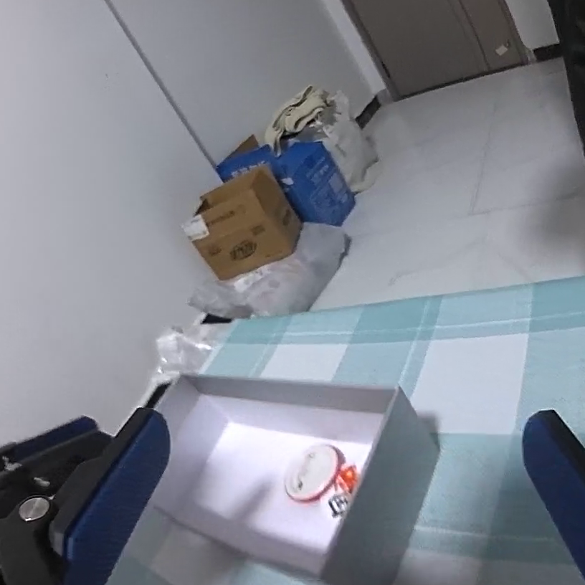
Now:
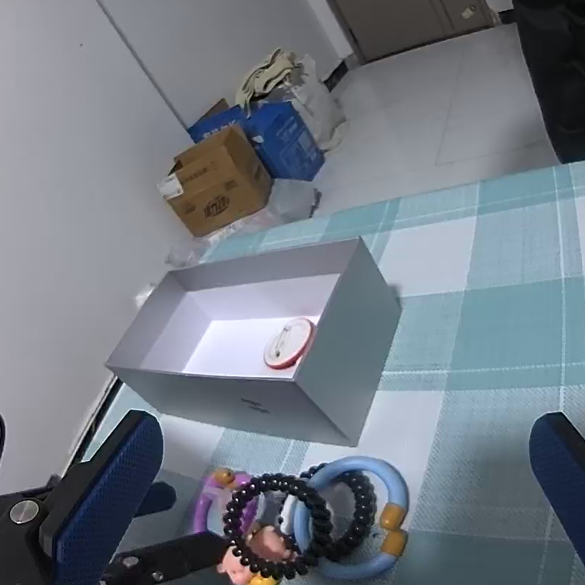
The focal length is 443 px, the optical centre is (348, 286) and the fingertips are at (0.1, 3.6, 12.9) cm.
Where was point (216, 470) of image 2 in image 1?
out of view
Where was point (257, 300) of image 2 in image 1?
[278, 416]
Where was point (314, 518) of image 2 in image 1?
out of view
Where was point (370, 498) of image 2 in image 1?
out of view
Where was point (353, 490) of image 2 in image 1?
out of view
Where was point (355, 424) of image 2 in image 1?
[382, 584]
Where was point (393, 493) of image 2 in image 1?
out of view
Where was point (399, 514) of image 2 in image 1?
out of view
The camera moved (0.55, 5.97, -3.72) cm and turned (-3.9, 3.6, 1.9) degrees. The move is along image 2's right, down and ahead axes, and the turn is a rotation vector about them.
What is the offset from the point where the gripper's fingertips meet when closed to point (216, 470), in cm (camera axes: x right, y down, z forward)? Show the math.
In image 1: out of view, so can't triangulate
Depth ≈ 22.7 cm
Right of the camera ≈ -7.4 cm
Down from the camera ≈ 10.4 cm
From the fingertips = (right, down, depth) - fingertips = (-7.4, 10.4, 22.7) - (0.1, 3.6, 12.9) = (-7.5, 6.8, 9.8) cm
Between the fingers? no
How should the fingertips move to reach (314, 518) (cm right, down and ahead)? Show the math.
In image 1: out of view, so can't triangulate
Depth ≈ 17.5 cm
Right of the camera ≈ -1.5 cm
Down from the camera ≈ 10.2 cm
From the fingertips = (right, down, depth) - fingertips = (-1.5, 10.2, 17.5) - (0.1, 3.6, 12.9) = (-1.6, 6.6, 4.6) cm
Between the fingers? no
